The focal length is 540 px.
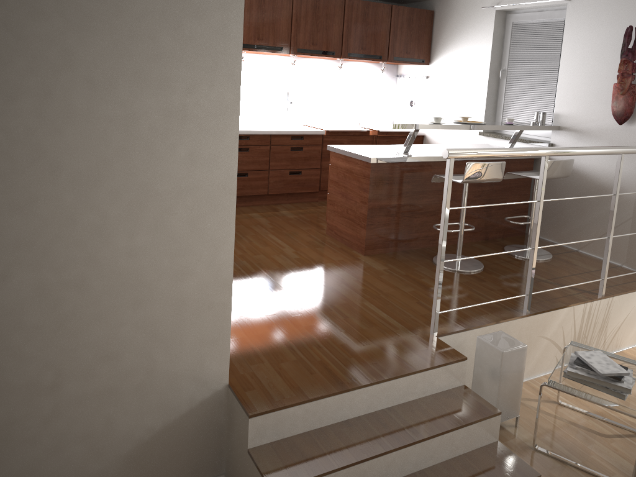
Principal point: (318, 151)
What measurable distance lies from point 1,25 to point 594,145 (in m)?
4.45

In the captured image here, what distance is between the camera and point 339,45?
19.2 ft

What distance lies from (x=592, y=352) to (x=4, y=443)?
108 inches

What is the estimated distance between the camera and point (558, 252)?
4.72 metres

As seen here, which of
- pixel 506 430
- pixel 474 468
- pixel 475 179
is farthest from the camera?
pixel 475 179

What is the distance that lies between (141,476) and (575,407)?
2.43m

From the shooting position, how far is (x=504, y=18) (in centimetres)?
566

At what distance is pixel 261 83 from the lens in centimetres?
616

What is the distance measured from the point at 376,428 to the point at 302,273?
4.94ft

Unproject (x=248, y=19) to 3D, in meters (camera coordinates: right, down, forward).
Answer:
(-0.68, -1.29, 5.31)

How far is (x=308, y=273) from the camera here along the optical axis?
12.6 ft

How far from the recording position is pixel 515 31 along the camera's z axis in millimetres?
5541

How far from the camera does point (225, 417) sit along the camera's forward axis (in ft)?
8.07

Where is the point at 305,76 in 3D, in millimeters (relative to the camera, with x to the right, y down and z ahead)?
(-143, -881, 6411)

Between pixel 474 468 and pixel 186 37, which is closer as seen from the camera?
pixel 186 37

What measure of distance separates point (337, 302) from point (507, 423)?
115 cm

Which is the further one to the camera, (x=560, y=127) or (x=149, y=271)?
(x=560, y=127)

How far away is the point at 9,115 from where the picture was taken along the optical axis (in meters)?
1.87

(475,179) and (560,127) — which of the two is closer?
(475,179)

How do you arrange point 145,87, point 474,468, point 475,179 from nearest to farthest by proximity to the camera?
point 145,87 → point 474,468 → point 475,179

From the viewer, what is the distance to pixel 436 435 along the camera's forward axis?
95.2 inches

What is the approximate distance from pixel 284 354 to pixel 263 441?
0.49 m

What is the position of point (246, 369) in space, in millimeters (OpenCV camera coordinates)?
(-338, 1029, 2563)
